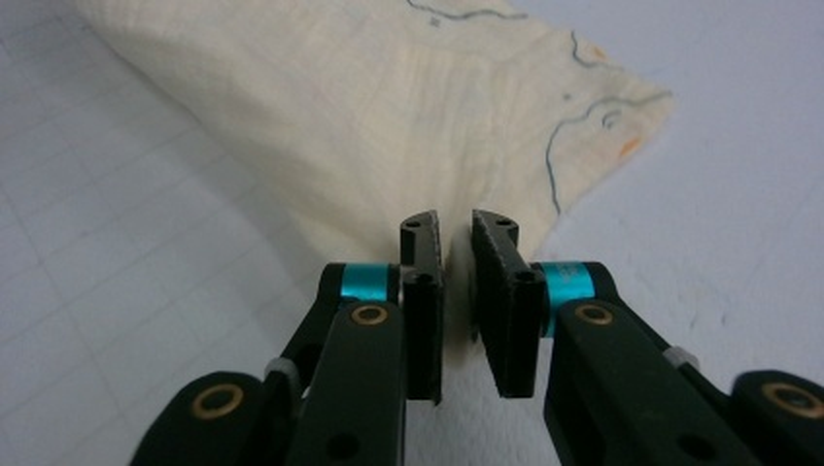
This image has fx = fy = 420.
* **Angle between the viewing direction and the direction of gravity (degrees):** 30
